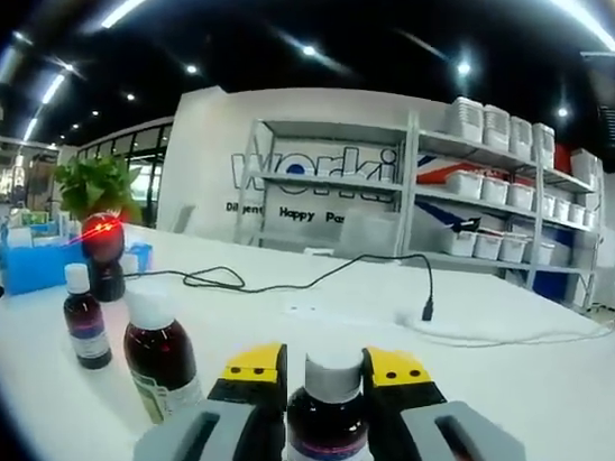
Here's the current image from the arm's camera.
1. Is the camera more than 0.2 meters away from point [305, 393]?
no
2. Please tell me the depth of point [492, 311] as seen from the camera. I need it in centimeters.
Roughly 38.5 centimeters from the viewpoint.
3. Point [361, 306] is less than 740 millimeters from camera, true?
yes
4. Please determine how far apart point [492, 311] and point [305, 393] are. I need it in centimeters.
I'd say 50.5 centimeters.
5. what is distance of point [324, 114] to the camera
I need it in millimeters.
Looks like 2564 millimeters.
